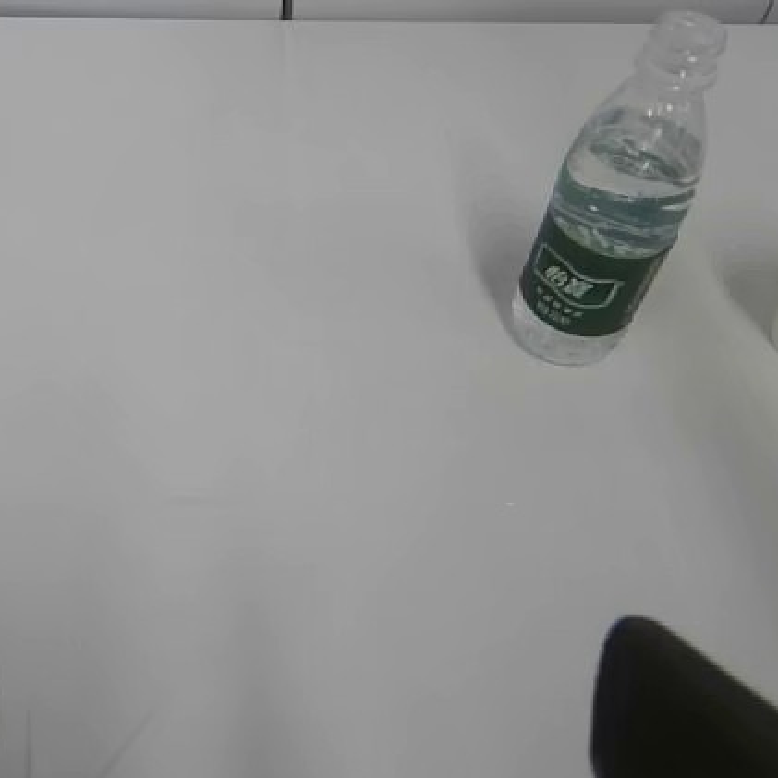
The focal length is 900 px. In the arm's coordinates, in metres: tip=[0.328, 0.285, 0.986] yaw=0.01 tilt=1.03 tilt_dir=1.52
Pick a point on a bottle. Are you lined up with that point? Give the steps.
Bottle: at (607, 220)
Where the gripper would land if lowered vertically: below the picture
Offset right in the picture ≈ 0.133 m
Offset up in the picture ≈ 0.239 m
Picture right, in the arm's axes = (cos(yaw), sin(yaw)) = (cos(0.01), sin(0.01)) = (1.000, 0.010)
Picture up, in the arm's axes = (-sin(yaw), cos(yaw)) = (-0.010, 1.000)
Move = offset right * picture right + offset up * picture up = 0.133 * (1.000, 0.010) + 0.239 * (-0.010, 1.000) = (0.131, 0.240) m
Goal = tip + move = (0.328, 0.285) + (0.131, 0.240) = (0.459, 0.525) m
Length of the move = sqrt(0.131^2 + 0.240^2) = 0.273 m
Lined up (within 0.02 m)? 0.273 >= 0.02, so no
